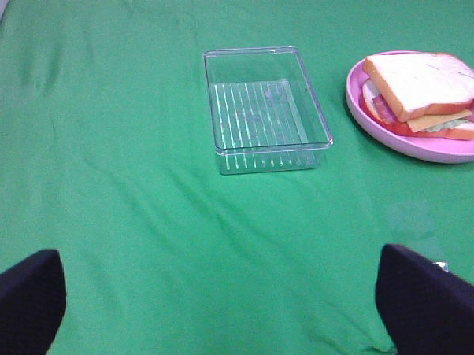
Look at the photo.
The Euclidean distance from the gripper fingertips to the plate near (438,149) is 42 centimeters.
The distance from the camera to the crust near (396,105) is 48 centimeters.
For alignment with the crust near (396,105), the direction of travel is right.
